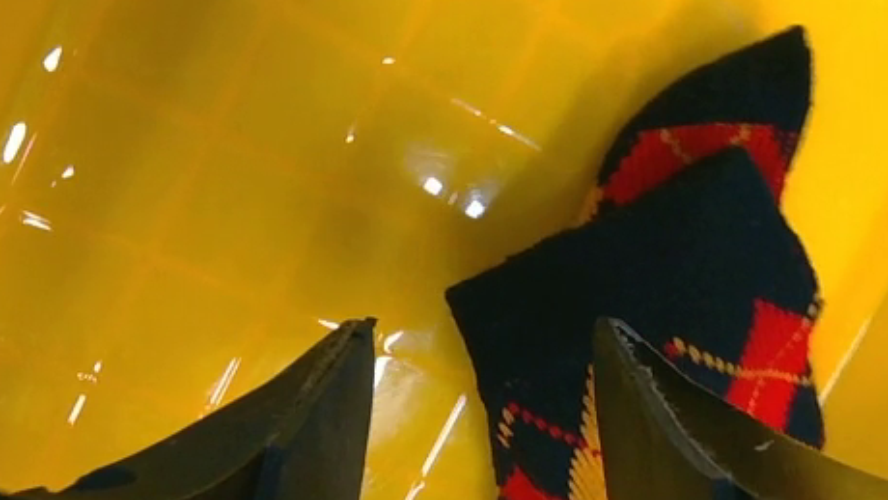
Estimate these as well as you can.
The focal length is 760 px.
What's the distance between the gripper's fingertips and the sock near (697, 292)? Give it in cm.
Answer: Approximately 4 cm.
